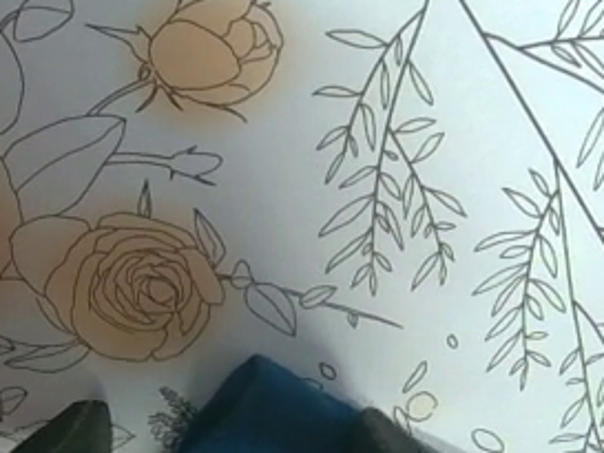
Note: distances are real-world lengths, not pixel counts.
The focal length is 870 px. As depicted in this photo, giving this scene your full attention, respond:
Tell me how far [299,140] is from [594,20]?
4.8cm

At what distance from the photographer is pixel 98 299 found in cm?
13.8

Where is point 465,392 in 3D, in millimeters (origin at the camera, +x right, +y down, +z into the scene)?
(30, 30, 158)

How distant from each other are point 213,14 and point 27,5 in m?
0.026

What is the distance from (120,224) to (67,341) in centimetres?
2.3

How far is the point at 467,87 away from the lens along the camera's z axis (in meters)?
0.137

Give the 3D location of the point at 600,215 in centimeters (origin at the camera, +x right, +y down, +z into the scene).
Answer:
(5.0, -0.2, 15.0)

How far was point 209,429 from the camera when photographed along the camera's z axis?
149 mm

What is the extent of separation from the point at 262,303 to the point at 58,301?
0.109 feet

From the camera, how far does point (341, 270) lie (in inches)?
5.69

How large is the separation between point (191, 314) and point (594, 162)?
7.0 cm

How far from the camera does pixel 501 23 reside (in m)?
0.135

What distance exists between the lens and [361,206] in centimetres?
14.1

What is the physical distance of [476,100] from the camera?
0.454 feet

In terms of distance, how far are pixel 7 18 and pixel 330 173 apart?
0.053 m

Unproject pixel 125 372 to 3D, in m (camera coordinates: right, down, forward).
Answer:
(-0.030, 0.025, 0.144)

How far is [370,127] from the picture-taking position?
13.7 cm

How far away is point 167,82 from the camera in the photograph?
12.8 cm
